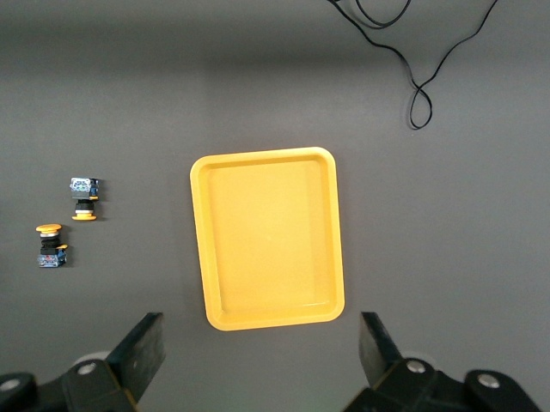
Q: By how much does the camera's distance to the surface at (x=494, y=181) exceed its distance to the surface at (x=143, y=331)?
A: Depth difference is 516 millimeters.
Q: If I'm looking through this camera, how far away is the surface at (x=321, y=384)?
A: It's about 685 millimeters away.
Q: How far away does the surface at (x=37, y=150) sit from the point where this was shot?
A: Estimated at 628 millimeters.
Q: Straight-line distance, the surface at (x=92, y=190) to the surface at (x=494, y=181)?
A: Around 774 millimeters.
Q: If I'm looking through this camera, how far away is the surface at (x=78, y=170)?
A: I'd estimate 633 millimeters.
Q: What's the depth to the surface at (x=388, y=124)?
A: 633 millimeters or so.
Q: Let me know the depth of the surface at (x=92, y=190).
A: It's 619 millimeters away.
